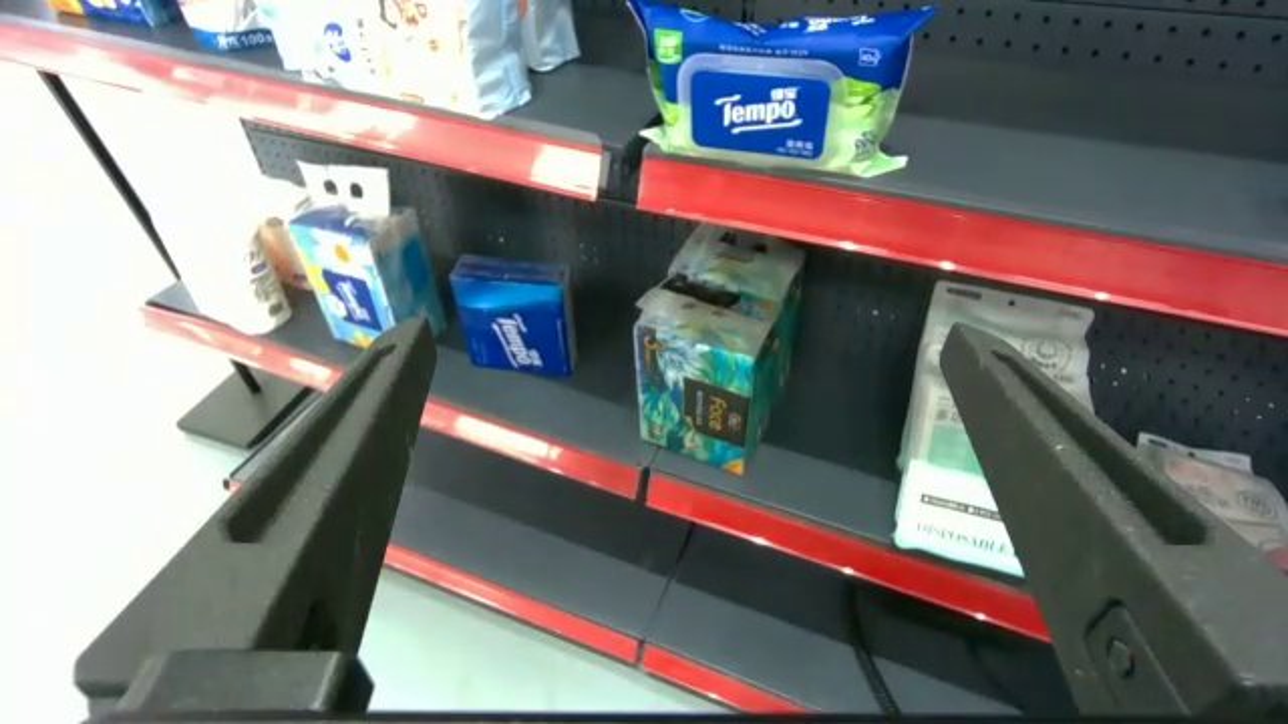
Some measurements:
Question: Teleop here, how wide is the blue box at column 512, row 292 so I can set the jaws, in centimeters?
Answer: The physical width of the blue box at column 512, row 292 comes out to 14.1 cm.

